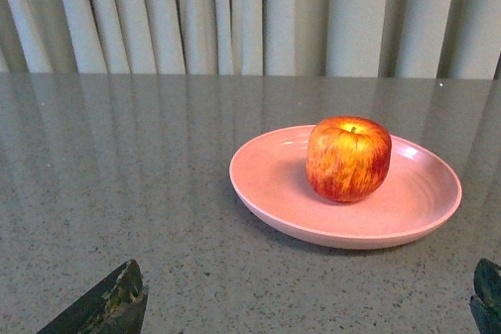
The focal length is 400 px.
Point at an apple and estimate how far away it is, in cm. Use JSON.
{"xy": [348, 157], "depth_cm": 29.8}
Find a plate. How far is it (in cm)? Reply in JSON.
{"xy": [419, 196], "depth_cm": 34.2}
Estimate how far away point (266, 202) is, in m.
0.333
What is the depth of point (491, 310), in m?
0.090
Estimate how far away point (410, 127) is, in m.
0.517
